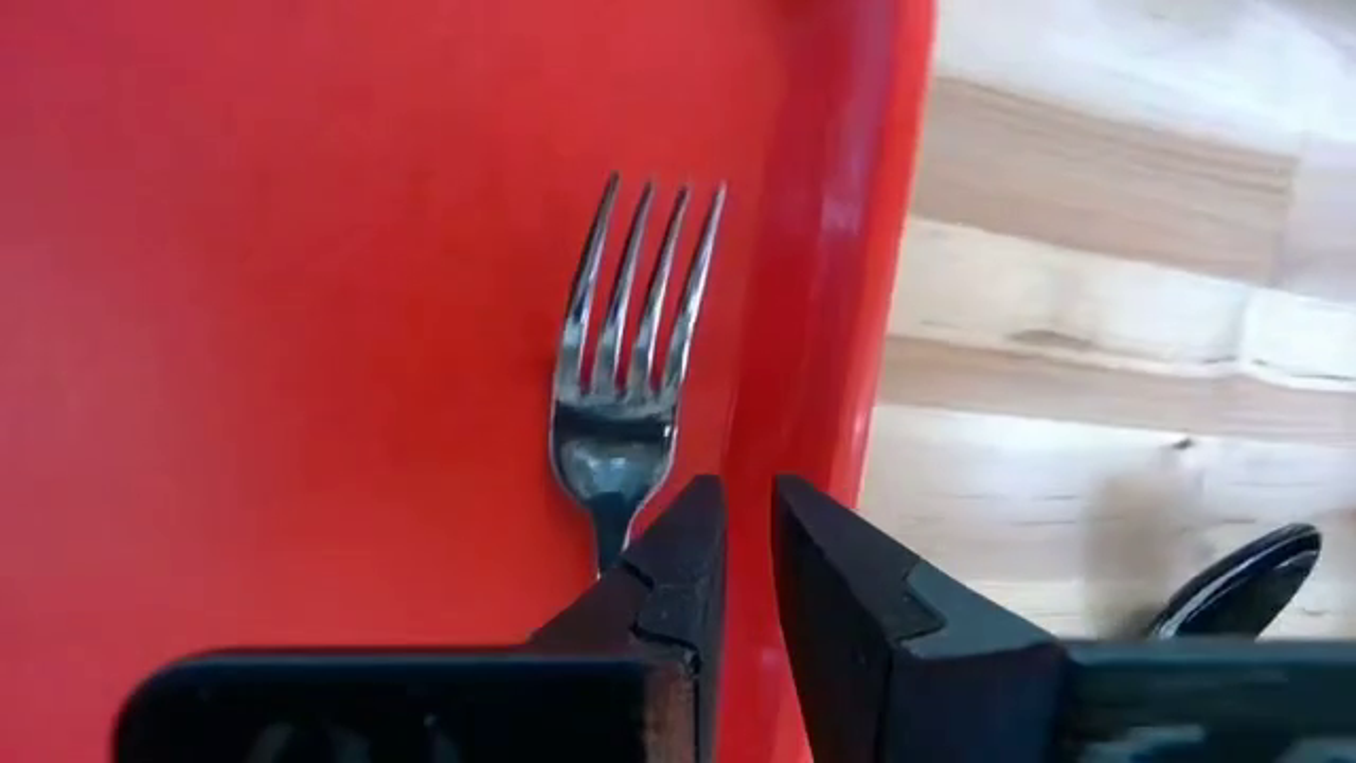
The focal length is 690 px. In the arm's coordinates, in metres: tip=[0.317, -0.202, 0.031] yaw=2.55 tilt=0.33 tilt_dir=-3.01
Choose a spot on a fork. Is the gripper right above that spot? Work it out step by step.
Fork: pixel (615, 410)
Spot straight below the gripper: (697, 447)
Offset right in the image ≈ -0.017 m
Offset up in the image ≈ 0.009 m
Image right, in the arm's axes = (cos(yaw), sin(yaw)) = (cos(2.55), sin(2.55)) = (-0.830, 0.558)
Image up, in the arm's axes = (-sin(yaw), cos(yaw)) = (-0.558, -0.830)
Move = offset right × image right + offset up × image up = -0.017 × (-0.830, 0.558) + 0.009 × (-0.558, -0.830) = (0.009, -0.017) m
New position = tip + move = (0.317, -0.202) + (0.009, -0.017) = (0.326, -0.219) m
Length of the move = √(0.009² + (-0.017)²) = 0.019 m
Lined up (within 0.02 m)? 0.019 < 0.02, so yes
